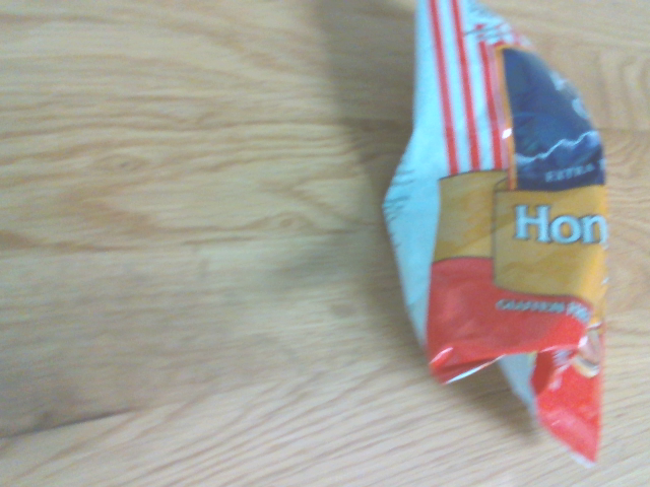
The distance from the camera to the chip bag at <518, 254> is 21 centimeters.
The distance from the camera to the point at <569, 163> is 22 centimeters.
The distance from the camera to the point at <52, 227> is 19 centimeters.
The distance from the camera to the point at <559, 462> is 26 centimeters.
